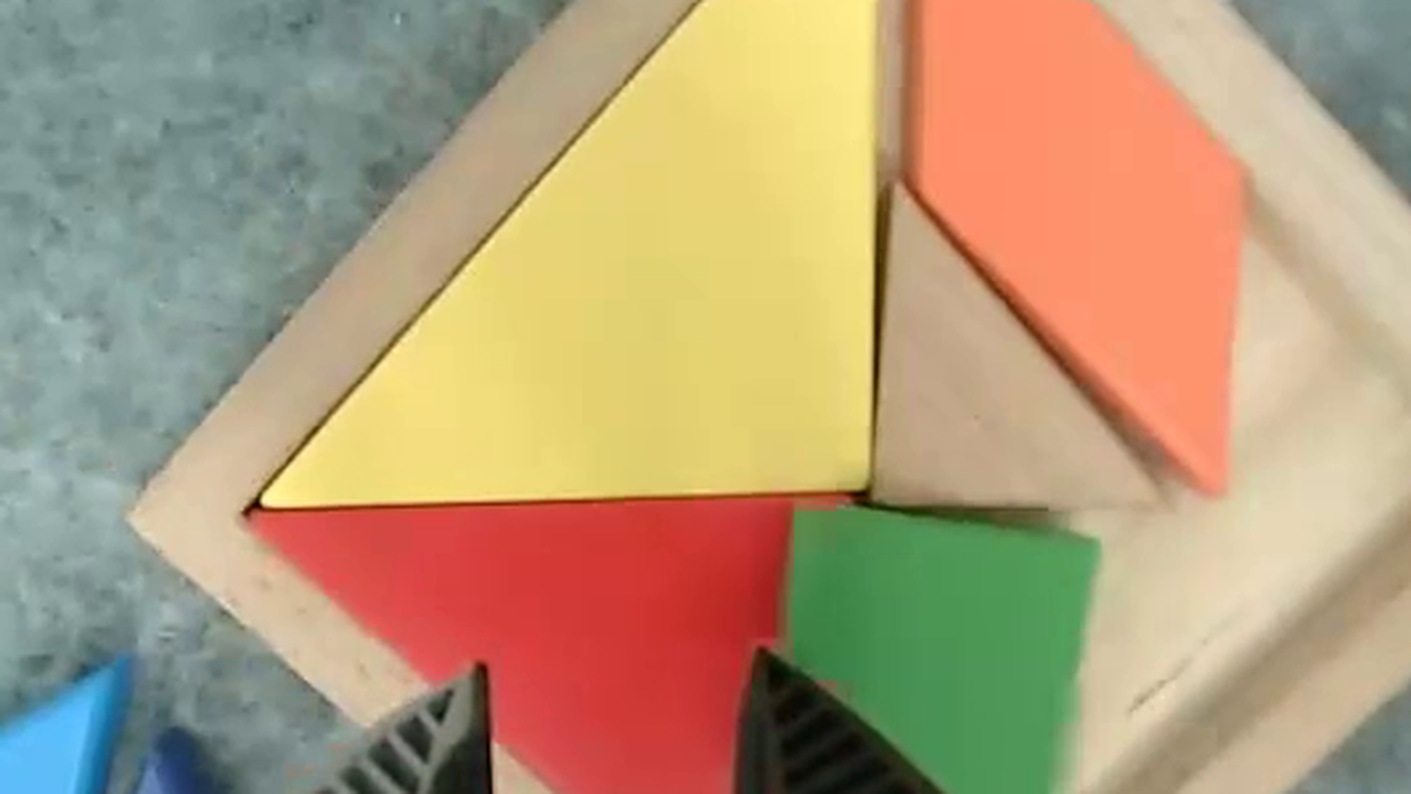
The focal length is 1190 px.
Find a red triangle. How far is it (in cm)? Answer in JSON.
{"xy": [570, 620], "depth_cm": 13.7}
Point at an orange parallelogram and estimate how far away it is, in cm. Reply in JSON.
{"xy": [1073, 170], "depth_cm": 12.7}
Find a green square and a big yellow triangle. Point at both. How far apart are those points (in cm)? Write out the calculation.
Green square: pixel (946, 662), depth ≈ 13.5 cm
Big yellow triangle: pixel (652, 289), depth ≈ 13.0 cm
Offset in the image plane ≈ 5.3 cm
Depth offset = 13.5 - 13.0 = 0.5 cm
Straight-line distance = √(offset in the image plane² + depth offset²) = √(5.3² + 0.5²) = 5.3 cm
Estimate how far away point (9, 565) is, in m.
0.146
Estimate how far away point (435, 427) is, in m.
0.133
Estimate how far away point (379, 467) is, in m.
0.134
